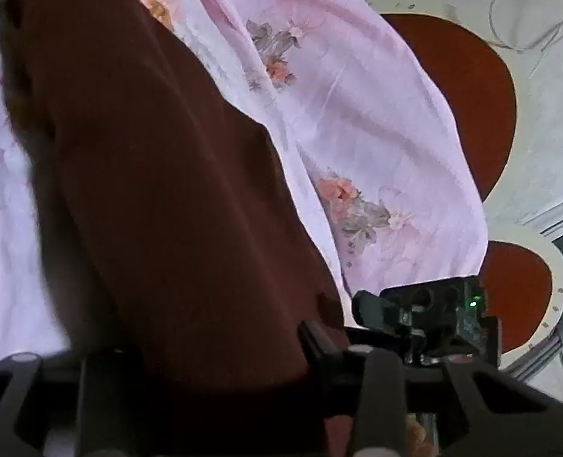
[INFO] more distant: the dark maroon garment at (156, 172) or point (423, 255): point (423, 255)
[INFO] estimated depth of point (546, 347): 107.3 cm
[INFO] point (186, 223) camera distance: 9.6 cm
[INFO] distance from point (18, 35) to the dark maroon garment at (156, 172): 7.5 cm
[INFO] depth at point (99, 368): 8.5 cm
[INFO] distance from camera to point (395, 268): 61.9 cm
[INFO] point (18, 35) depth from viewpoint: 11.7 cm
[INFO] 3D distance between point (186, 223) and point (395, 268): 55.4 cm
